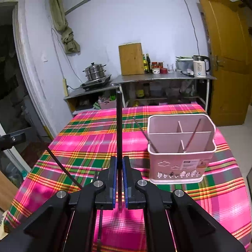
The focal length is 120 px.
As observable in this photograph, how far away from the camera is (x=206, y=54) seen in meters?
1.18

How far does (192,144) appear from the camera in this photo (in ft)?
0.78

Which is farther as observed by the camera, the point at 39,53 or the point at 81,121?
the point at 39,53

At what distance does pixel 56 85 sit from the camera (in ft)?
4.01

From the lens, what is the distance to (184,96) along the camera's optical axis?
140.2 cm

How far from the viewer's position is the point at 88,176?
324 mm

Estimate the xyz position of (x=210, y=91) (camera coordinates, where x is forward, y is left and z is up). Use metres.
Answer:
(1.174, -1.069, 0.442)

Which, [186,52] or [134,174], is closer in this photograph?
[134,174]

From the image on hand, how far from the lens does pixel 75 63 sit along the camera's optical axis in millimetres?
1553

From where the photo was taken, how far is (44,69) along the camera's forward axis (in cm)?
101.5

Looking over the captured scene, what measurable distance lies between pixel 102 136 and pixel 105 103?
3.058ft

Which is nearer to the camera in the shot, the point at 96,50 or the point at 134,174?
the point at 134,174

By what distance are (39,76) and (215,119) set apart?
2242 millimetres

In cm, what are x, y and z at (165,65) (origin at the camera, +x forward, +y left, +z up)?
(140.9, -54.9, 82.3)

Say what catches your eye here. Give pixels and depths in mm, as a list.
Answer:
- kettle (200, 65): 943 mm
- pink utensil holder (178, 164): 221 mm

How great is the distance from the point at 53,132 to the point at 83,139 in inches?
43.62

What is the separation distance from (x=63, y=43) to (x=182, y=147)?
190.7 cm

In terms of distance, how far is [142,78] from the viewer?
1.21 m
